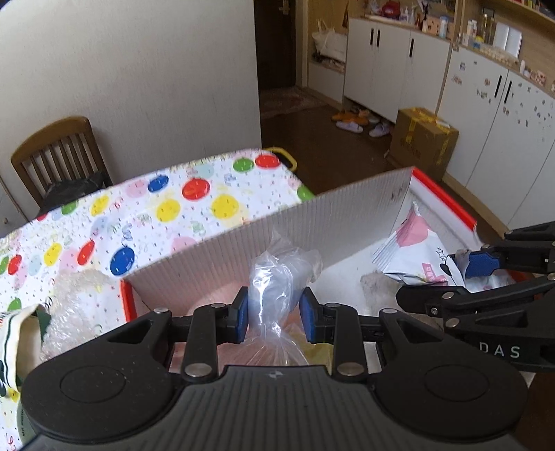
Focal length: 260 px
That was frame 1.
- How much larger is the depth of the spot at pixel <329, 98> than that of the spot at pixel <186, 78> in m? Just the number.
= 1.502
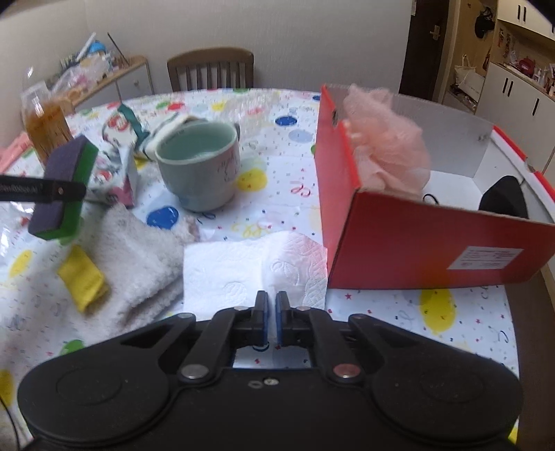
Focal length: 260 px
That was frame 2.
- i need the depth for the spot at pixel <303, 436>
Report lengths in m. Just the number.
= 0.037
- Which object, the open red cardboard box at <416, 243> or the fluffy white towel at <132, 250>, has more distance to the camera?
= fluffy white towel
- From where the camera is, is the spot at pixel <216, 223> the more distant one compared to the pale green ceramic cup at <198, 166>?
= yes
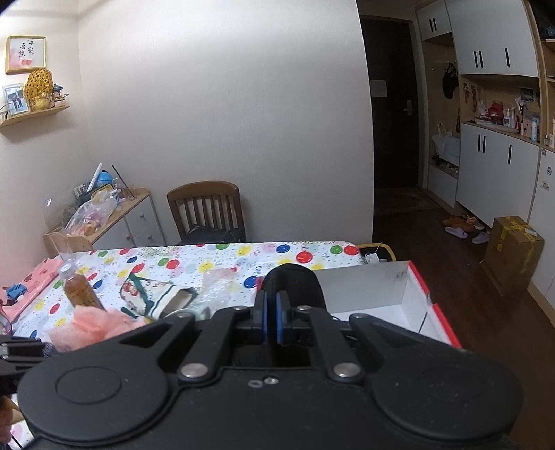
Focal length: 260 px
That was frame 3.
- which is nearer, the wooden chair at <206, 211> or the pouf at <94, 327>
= pouf
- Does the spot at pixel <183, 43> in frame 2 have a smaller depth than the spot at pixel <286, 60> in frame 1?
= yes
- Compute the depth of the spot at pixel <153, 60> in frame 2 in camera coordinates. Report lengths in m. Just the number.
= 0.986
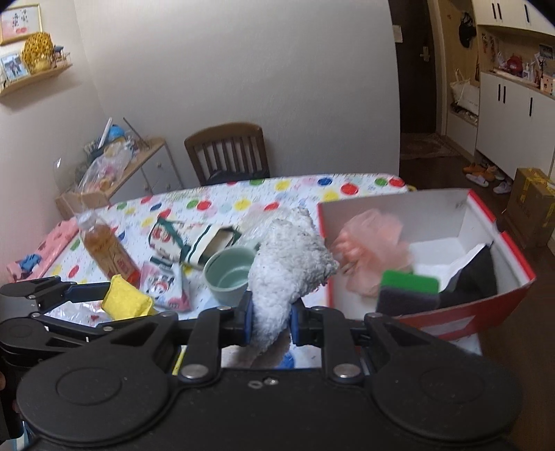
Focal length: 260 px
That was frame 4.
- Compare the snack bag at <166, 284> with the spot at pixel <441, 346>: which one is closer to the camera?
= spot at pixel <441, 346>
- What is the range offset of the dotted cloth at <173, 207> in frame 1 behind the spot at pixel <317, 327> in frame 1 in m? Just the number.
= 0.251
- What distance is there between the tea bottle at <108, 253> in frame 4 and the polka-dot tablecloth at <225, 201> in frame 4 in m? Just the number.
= 0.338
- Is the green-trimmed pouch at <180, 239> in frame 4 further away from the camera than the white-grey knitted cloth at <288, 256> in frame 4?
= yes
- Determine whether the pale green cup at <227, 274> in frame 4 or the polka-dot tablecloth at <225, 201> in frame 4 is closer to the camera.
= pale green cup
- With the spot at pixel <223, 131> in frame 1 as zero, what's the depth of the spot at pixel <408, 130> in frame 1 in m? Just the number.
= 0.255
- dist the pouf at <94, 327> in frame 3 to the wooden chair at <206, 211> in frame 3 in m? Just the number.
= 1.271
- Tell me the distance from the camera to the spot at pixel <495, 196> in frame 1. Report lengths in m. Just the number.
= 1.181
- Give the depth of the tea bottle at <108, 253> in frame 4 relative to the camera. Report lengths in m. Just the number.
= 0.403
